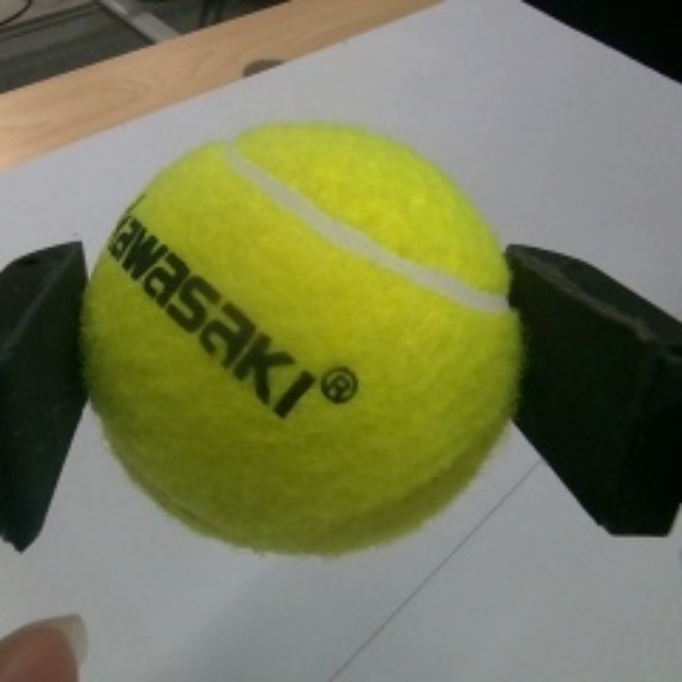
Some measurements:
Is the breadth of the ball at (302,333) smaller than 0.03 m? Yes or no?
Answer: No
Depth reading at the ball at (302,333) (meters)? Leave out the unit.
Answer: 0.082
